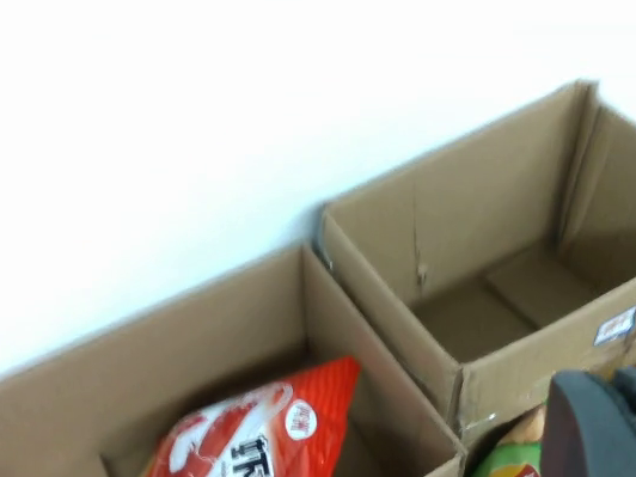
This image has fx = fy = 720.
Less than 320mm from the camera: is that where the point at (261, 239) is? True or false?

false

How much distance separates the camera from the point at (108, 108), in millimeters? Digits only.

423

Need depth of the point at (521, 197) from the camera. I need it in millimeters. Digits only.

670

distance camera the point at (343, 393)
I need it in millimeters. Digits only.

511

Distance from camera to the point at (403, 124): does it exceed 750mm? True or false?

false

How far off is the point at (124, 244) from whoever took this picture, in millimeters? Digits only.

492

